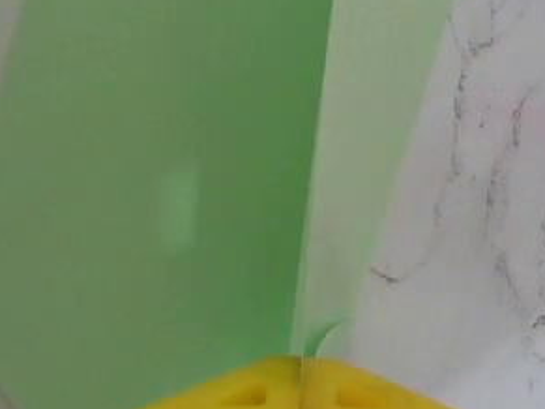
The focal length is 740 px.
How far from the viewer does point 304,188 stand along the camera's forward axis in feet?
0.504

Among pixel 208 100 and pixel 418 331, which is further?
pixel 418 331

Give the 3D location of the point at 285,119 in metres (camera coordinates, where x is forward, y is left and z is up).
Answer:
(0.142, -0.003, 0.017)

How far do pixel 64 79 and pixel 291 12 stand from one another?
46mm

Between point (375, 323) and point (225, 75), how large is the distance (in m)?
0.092

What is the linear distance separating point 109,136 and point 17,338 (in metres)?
0.036

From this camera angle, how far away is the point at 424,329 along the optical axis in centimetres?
21.5

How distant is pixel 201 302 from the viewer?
145 millimetres

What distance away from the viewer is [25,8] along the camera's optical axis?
10.0cm

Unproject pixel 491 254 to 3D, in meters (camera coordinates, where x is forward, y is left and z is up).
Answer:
(0.229, -0.069, -0.015)

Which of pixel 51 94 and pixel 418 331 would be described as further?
pixel 418 331

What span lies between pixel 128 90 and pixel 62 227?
24 millimetres

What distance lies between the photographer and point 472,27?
0.580 ft

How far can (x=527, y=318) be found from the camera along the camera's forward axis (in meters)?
0.268

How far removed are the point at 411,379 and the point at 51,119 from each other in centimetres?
14.9

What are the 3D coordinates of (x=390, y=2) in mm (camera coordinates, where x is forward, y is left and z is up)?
(152, -25, 42)

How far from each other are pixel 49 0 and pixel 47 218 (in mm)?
33

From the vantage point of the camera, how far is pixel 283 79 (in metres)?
0.138

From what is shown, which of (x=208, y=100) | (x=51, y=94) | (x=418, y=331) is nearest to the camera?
(x=51, y=94)

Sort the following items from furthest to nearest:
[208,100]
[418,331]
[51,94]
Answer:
1. [418,331]
2. [208,100]
3. [51,94]

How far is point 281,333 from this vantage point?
166mm

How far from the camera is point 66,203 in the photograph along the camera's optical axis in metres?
0.116
